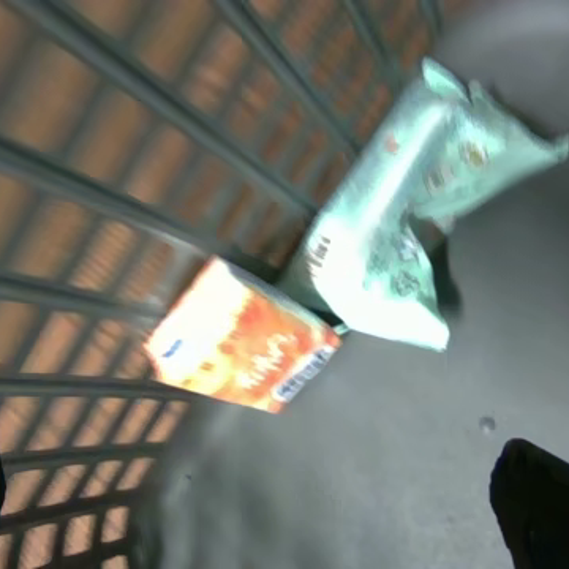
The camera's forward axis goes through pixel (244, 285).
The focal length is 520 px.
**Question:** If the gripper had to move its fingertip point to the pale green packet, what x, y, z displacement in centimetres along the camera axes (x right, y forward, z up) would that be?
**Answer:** (8.2, 10.6, 8.7)

